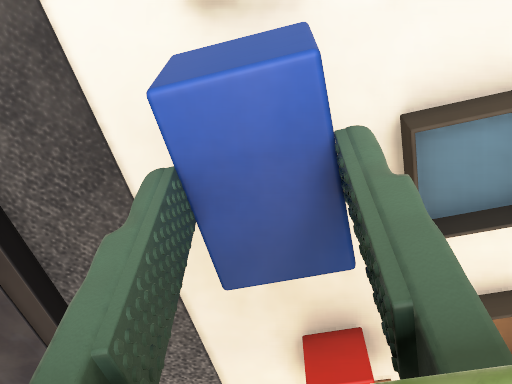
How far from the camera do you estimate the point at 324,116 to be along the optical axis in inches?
4.80

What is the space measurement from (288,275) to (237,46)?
0.081 m

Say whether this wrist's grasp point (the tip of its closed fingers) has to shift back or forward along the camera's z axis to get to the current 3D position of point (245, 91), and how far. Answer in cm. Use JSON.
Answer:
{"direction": "back", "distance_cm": 2.7}

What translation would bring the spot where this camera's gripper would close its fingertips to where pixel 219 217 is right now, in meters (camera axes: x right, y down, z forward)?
(-0.014, 0.018, -0.004)

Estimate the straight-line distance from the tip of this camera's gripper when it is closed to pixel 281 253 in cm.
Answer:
3.2

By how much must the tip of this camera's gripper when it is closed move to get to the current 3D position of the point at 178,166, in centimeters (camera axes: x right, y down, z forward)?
(-2.6, 0.2, -1.4)

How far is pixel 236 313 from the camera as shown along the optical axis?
0.382m

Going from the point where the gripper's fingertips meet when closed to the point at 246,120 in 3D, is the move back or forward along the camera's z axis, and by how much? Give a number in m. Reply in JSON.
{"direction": "back", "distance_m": 0.023}

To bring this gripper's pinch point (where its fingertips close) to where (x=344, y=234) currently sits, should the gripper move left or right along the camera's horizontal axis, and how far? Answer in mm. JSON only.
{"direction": "right", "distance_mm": 28}

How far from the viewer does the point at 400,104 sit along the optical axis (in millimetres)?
276

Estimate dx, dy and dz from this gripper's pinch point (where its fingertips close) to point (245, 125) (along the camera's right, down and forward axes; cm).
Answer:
(-0.5, -0.9, -2.2)

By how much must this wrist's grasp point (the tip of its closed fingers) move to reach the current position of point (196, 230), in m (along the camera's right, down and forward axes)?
(-0.048, 0.040, 0.188)

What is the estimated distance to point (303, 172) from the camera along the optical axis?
0.132 metres

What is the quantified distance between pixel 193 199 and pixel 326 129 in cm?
4.8

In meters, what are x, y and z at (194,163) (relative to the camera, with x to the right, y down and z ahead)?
(-0.019, -0.009, 0.131)

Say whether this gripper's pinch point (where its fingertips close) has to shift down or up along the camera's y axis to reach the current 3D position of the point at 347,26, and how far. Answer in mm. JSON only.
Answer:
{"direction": "up", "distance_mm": 88}

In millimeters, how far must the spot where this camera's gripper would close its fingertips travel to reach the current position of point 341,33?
145

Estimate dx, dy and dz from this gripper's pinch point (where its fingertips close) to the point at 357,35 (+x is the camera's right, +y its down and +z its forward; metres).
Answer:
(0.059, -0.083, 0.108)

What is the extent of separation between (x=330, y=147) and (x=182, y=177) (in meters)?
0.046

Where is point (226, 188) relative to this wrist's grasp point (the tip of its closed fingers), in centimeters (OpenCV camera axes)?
(-1.1, 0.9, -1.0)
